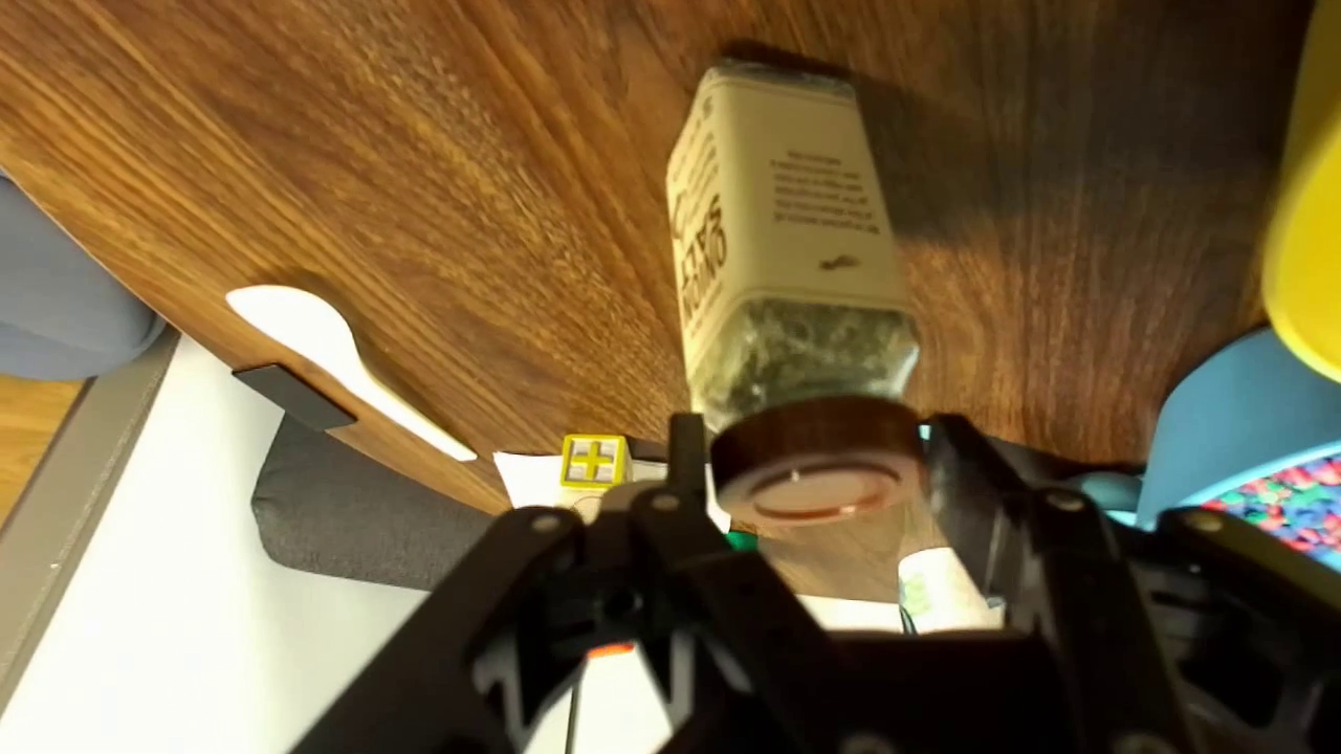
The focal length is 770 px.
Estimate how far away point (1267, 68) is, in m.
0.194
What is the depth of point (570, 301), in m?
0.284
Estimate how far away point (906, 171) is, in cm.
22.6
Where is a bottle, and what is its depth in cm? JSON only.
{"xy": [798, 331], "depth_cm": 15.4}
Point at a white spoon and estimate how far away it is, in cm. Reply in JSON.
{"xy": [286, 312], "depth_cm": 28.5}
